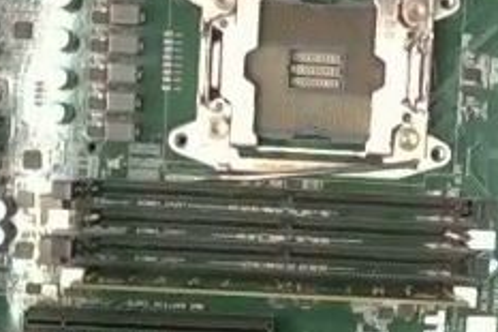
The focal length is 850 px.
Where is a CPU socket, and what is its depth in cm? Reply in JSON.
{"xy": [317, 52], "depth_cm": 30.7}
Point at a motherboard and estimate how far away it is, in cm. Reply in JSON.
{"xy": [278, 133], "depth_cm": 30.7}
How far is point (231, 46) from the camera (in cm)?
30.2
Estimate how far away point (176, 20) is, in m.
0.30
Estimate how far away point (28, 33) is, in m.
0.30
